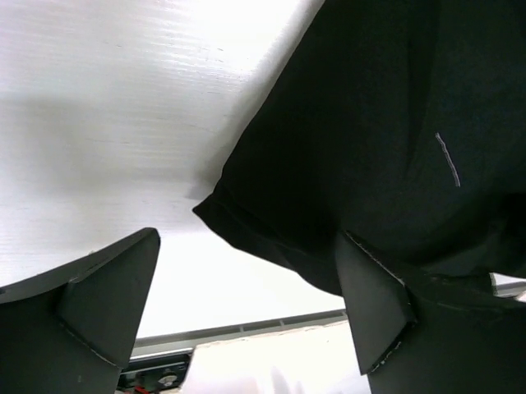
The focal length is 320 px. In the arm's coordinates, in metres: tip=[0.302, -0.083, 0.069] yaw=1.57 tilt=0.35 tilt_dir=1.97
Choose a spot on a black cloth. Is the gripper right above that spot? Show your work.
Black cloth: at (386, 135)
Where the gripper would land: (227, 190)
Offset right in the picture ≈ 0.085 m
Offset up in the picture ≈ 0.023 m
Picture right, in the arm's axes = (cos(yaw), sin(yaw)) = (cos(1.57), sin(1.57)) = (0.001, 1.000)
Picture up, in the arm's axes = (-sin(yaw), cos(yaw)) = (-1.000, 0.001)
Move = offset right · picture right + offset up · picture up = 0.085 · (0.001, 1.000) + 0.023 · (-1.000, 0.001) = (-0.023, 0.085) m
Goal = tip + move = (0.302, -0.083) + (-0.023, 0.085) = (0.279, 0.002) m
Length of the move = √((-0.023)² + 0.085²) = 0.088 m
Lined up (within 0.02 m)? 0.088 ≥ 0.02, so no
